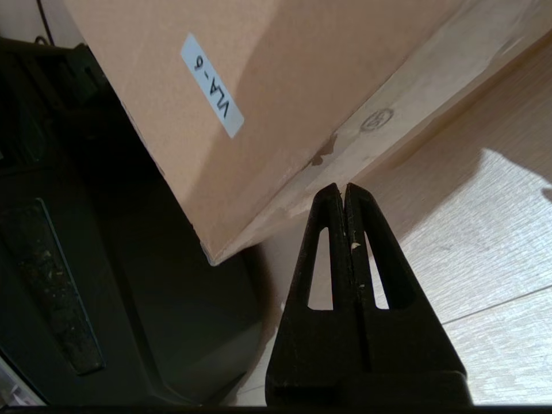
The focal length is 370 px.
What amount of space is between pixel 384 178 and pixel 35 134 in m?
0.251

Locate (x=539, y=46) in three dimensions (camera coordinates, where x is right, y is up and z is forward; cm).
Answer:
(14.7, 9.0, 19.1)

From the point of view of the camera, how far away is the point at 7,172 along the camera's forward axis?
24.5 centimetres

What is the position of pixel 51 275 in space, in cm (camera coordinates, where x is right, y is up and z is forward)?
(-14.2, -4.3, 24.8)

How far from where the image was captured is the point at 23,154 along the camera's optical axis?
267mm

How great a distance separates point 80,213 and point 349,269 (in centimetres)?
23.0

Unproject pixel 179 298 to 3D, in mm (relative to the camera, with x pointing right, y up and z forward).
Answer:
(-81, -77, 321)

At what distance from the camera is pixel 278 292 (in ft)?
1.388

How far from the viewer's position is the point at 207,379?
0.361 meters

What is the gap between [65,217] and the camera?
259mm

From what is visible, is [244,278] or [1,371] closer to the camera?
[1,371]

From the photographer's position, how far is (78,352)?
0.255 meters

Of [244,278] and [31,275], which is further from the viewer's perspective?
[244,278]

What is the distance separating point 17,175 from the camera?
0.247 m

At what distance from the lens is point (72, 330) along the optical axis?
0.831 ft

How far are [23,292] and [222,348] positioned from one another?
17.5 cm

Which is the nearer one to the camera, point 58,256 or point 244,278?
point 58,256

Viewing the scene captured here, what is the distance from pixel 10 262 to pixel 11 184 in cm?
4.8

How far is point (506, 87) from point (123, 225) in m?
0.283

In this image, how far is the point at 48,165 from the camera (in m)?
0.261

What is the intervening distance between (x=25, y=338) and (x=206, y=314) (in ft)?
0.452
